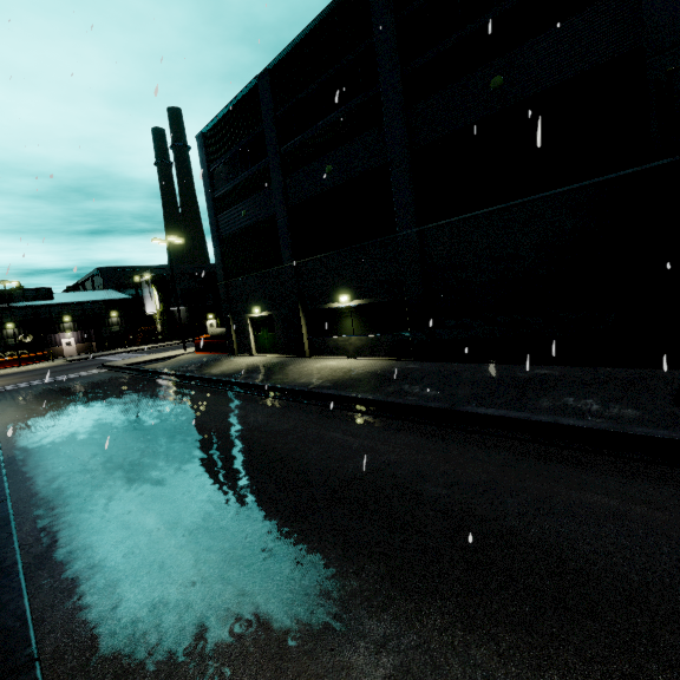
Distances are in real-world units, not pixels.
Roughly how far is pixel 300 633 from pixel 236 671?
0.56 metres

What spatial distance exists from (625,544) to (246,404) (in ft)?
34.0

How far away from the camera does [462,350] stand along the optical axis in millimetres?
13790

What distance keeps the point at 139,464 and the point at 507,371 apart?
10.0m

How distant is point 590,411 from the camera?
7.87 m

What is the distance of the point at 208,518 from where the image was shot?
5.64 m

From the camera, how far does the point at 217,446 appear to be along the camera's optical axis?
869 cm

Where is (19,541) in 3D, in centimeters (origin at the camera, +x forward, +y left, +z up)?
(582, 468, -294)

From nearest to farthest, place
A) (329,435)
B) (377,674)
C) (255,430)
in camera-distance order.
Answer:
(377,674)
(329,435)
(255,430)

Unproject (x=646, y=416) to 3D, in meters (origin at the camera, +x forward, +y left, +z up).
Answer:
(7.20, -5.99, -1.48)

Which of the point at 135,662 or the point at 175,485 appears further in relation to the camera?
the point at 175,485

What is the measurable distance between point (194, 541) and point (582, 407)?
25.8ft

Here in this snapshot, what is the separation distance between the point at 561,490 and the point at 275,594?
3800 millimetres

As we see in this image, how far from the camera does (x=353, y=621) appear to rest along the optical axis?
349 centimetres

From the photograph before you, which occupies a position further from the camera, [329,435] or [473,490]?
[329,435]

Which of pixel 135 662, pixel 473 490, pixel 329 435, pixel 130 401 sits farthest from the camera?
pixel 130 401

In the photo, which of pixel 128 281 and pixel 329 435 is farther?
pixel 128 281

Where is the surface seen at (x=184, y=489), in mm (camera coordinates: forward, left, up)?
(6742, 2677, -2580)

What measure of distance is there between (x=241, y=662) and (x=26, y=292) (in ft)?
227

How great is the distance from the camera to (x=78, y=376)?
2823 cm

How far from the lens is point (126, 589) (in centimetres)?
439

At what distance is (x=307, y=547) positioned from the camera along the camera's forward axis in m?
4.64

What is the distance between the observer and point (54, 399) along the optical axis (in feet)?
61.4
